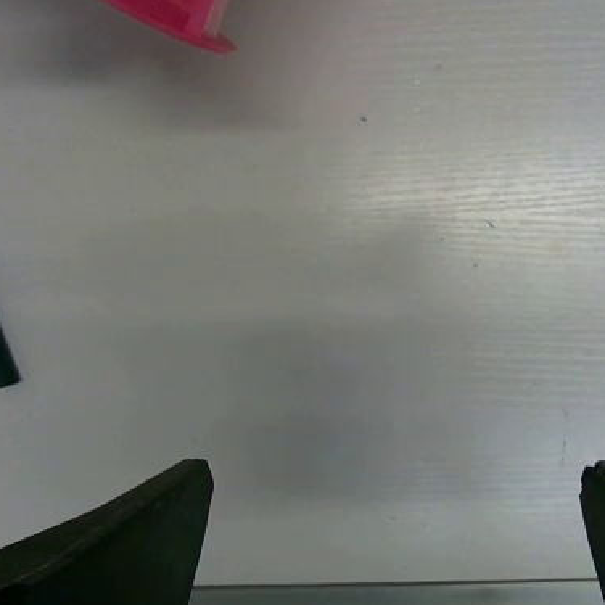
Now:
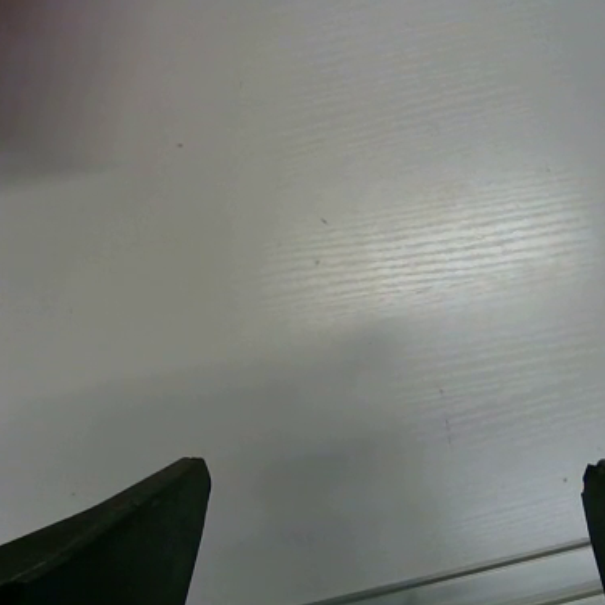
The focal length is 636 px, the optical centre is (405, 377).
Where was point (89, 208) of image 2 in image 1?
[260, 163]
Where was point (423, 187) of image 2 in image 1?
[599, 208]
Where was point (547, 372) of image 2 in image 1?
out of view
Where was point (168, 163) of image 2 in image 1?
[348, 132]
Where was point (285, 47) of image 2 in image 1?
[493, 33]
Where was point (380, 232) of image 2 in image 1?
[544, 245]
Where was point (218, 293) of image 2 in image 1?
[370, 274]
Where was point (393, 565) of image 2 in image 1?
[479, 562]
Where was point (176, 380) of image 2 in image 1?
[312, 351]
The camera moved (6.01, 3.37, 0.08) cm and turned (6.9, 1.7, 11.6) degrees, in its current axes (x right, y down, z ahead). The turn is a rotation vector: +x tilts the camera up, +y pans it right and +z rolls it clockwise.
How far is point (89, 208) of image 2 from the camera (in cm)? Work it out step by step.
Same point in image 1: (260, 163)
Lens distortion: small
Without the rotation = (260, 163) rotated by (-6.9, -1.7, -11.6) degrees = (213, 278)
Shift in x = 213 − 89 = 124 px
Pixels from centre = 213 − 405 = -192 px
Depth = (focal length × move right − pixels from centre × move ahead) ÷ shift = (636 × 6.01 − (-192) × 0.08) ÷ 124 = (3822.36 − (-15.36)) ÷ 124 = 3837.72 ÷ 124 = 30.9 cm
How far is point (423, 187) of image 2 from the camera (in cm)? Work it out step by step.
Same point in image 1: (599, 208)
Lens distortion: small
Without the rotation = (599, 208) rotated by (-6.9, -1.7, -11.6) degrees = (545, 256)
Shift in x = 545 − 423 = 122 px
Pixels from centre = 545 − 405 = 140 px
Depth = (focal length × move right − pixels from centre × move ahead) ÷ shift = (636 × 6.01 − 140 × 0.08) ÷ 122 = (3822.36 − 11.2) ÷ 122 = 3811.16 ÷ 122 = 31.2 cm
